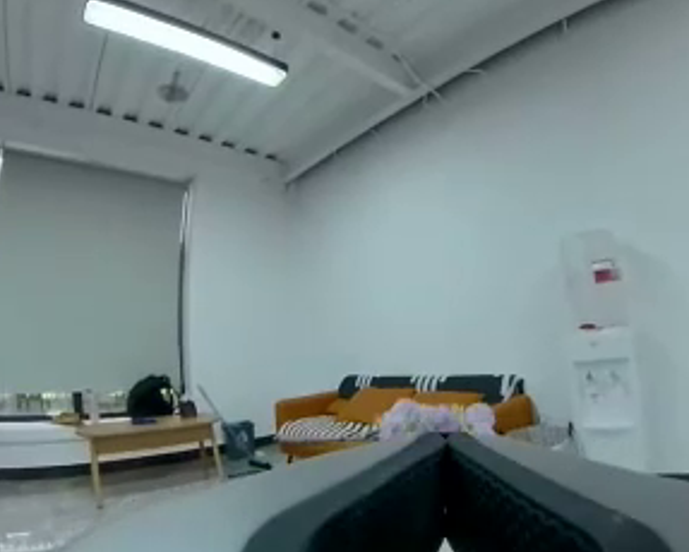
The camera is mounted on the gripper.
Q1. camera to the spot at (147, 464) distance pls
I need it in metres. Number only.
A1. 2.17

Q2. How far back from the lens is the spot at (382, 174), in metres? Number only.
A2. 2.71

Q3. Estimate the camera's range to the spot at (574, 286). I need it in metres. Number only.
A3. 1.37

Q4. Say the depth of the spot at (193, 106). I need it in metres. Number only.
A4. 2.59

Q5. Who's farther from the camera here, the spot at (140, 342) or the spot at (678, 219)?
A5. spot at (140, 342)

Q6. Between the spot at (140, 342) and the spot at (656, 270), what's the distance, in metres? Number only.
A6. 3.62

